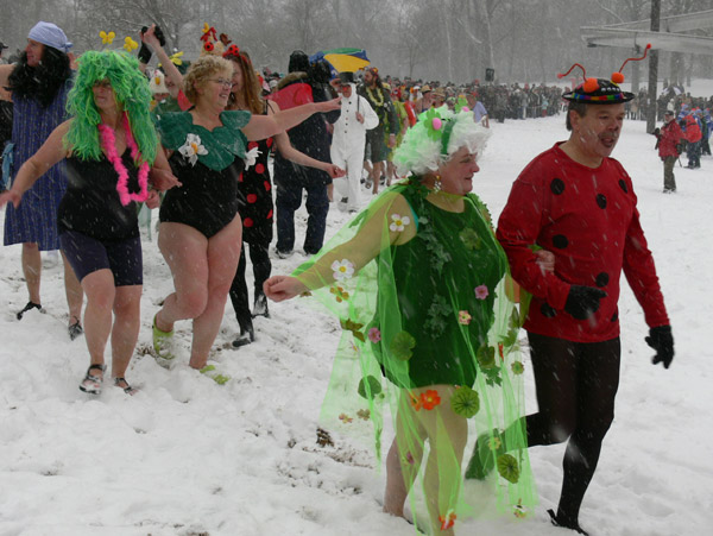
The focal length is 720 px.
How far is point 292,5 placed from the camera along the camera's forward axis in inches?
1842

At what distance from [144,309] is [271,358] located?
1366 millimetres

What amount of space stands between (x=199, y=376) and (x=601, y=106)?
122 inches

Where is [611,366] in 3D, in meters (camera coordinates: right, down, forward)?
(1.18, 0.46, 3.33)

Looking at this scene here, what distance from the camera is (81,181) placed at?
162 inches

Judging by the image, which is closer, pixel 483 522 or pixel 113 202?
pixel 483 522

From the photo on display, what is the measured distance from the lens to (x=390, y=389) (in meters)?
3.18

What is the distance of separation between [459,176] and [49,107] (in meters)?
3.52

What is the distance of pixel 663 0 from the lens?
206ft

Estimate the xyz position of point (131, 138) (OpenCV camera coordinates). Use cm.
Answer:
(-133, -77, 425)

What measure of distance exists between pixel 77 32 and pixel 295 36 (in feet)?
49.8

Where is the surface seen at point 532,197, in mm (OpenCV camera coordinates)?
(793, -315, 3225)

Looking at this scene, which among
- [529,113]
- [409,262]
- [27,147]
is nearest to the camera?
[409,262]

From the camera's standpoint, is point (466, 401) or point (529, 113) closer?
point (466, 401)

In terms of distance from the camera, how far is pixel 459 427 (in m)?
3.09

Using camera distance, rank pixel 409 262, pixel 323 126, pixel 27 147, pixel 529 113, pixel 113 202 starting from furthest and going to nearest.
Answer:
pixel 529 113 → pixel 323 126 → pixel 27 147 → pixel 113 202 → pixel 409 262

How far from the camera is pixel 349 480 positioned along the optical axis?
391cm

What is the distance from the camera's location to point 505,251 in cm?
325

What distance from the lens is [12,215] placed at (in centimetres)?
537

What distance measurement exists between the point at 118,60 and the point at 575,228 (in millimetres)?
2717

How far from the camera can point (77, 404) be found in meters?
4.17

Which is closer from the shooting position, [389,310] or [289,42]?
[389,310]

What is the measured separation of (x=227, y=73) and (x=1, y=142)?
4.42 meters
